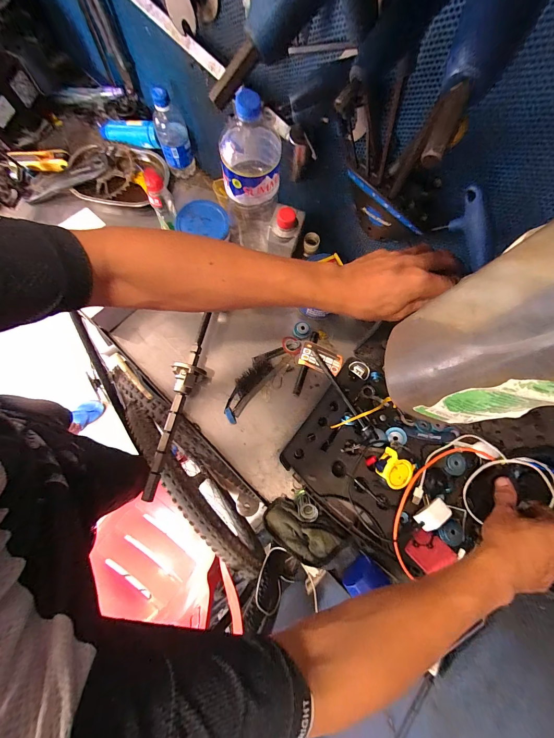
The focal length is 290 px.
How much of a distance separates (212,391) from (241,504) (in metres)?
0.678

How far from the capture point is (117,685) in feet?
0.683

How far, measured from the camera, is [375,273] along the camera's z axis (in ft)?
1.046

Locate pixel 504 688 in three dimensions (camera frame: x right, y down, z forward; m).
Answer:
(0.304, 0.427, 0.387)

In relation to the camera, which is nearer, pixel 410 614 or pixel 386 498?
pixel 410 614

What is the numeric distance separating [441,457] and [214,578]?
72.9 cm

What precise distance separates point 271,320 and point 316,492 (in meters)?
0.353

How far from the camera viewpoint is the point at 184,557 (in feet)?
2.883

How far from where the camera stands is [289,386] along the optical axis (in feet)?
1.914

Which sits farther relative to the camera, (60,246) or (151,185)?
(151,185)

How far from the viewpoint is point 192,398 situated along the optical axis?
575 millimetres

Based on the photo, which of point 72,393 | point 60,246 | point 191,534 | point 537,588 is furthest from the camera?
point 72,393

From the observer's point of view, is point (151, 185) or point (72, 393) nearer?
point (151, 185)

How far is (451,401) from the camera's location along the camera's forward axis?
0.129 metres

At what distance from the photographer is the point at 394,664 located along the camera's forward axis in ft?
0.895

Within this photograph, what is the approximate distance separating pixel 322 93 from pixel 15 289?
332 mm

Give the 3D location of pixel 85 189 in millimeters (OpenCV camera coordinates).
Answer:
(-418, -392, 634)

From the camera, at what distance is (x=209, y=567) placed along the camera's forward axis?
0.866 metres

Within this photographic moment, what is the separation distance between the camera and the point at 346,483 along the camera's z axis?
501mm

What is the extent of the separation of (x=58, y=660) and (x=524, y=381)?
0.308 m

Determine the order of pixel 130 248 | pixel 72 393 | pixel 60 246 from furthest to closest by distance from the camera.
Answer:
pixel 72 393 → pixel 130 248 → pixel 60 246

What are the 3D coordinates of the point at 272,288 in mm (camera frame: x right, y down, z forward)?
(-5, -86, 311)

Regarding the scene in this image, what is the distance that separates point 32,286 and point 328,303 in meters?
0.270
